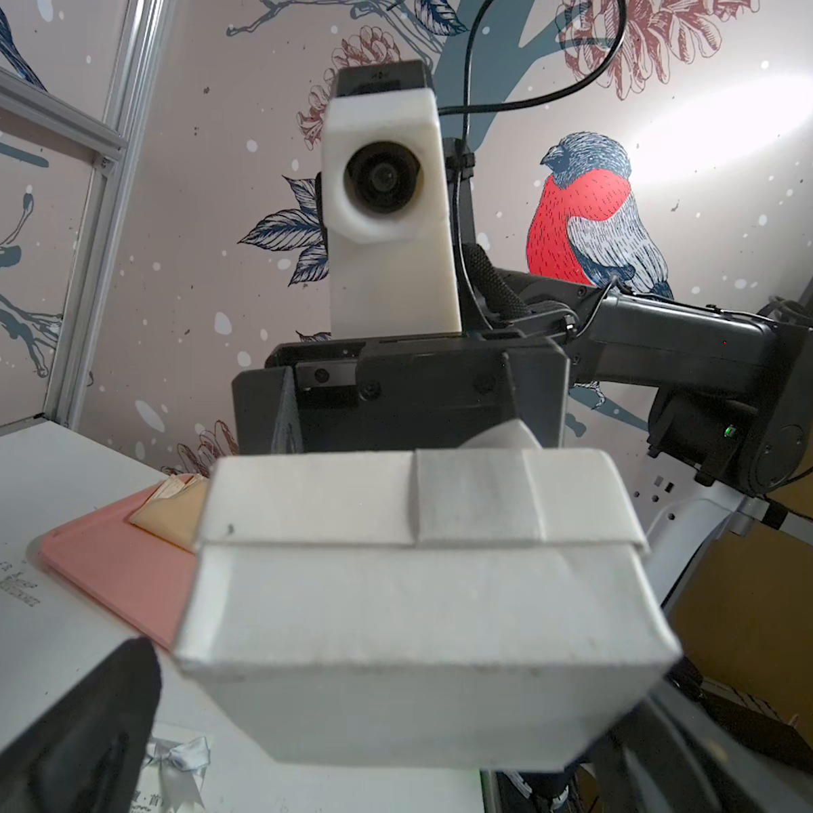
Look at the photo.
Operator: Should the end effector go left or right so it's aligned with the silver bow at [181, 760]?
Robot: left
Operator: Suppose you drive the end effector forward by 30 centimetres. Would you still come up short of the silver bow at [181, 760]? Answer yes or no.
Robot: no
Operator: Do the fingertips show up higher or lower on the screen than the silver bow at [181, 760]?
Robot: higher
